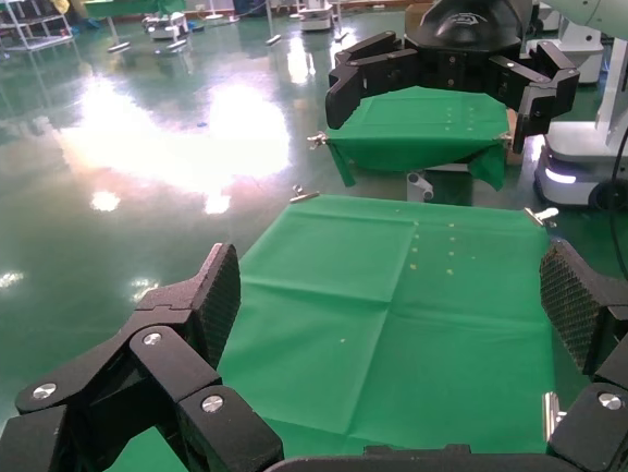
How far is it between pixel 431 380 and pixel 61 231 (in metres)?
2.310

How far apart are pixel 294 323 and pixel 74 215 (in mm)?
2206

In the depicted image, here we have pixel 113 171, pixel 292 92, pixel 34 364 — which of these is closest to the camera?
pixel 34 364

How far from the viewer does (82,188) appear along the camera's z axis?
2.850 metres

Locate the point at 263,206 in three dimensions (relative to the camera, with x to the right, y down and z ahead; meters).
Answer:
(-0.260, -0.157, 2.563)

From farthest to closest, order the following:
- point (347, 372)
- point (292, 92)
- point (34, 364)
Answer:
1. point (292, 92)
2. point (34, 364)
3. point (347, 372)

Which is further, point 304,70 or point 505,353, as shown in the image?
point 304,70

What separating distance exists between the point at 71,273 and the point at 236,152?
133.4 centimetres

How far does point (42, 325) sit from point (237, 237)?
0.864 meters

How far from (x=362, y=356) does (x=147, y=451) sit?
312 mm

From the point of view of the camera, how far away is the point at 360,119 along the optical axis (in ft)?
5.190

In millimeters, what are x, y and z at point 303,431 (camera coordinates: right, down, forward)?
(-13, 252, 616)

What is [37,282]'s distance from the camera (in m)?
2.144

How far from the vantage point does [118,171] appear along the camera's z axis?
3.005 meters

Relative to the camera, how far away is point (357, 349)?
0.727 m

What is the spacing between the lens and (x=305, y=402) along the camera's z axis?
2.138ft

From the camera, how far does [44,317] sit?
195.7cm

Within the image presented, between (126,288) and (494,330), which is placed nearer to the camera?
(494,330)

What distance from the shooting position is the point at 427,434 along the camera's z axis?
1.967 feet

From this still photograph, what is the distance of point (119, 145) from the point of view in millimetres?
3341

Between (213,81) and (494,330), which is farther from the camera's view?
(213,81)

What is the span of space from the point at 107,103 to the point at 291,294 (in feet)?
12.606

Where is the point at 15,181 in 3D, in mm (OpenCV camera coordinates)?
(-1757, -324, 2966)
